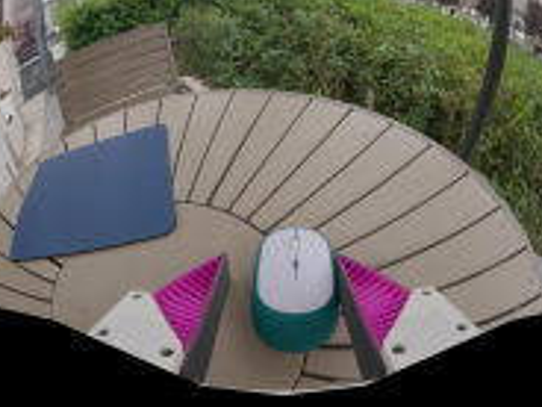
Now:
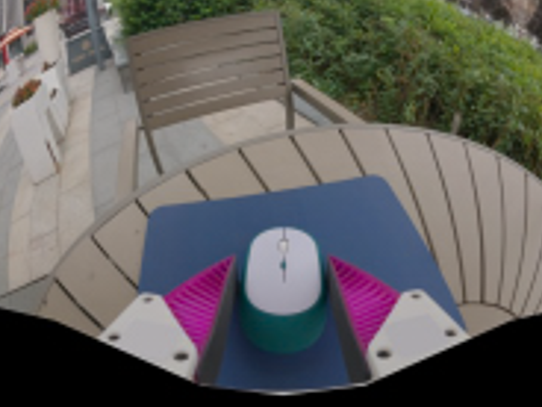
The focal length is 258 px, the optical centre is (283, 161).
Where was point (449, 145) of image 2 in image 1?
[255, 97]
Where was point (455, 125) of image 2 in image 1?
[369, 101]
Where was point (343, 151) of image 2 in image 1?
[155, 115]
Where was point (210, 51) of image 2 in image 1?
[112, 64]
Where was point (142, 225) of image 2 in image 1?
[37, 173]
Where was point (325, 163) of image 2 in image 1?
[139, 123]
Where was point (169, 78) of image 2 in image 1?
[83, 90]
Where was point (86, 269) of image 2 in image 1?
[10, 202]
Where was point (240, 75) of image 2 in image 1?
[136, 79]
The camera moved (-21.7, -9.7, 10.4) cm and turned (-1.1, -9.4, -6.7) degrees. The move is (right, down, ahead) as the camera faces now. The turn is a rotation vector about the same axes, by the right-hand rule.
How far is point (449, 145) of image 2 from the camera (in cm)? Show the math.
Same point in image 1: (255, 97)
Lens distortion: too large to triangulate
Estimated depth ≈ 33.7 cm
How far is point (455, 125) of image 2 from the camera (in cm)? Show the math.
Same point in image 1: (369, 101)
Lens distortion: too large to triangulate
Estimated depth ≈ 127.6 cm
